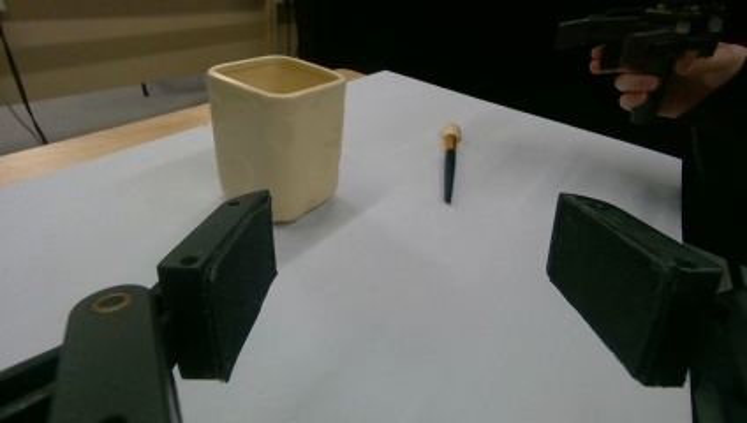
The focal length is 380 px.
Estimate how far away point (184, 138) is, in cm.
42.3
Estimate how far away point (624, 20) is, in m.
0.371
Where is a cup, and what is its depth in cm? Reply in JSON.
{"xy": [259, 154], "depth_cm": 27.6}
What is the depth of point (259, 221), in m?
0.096
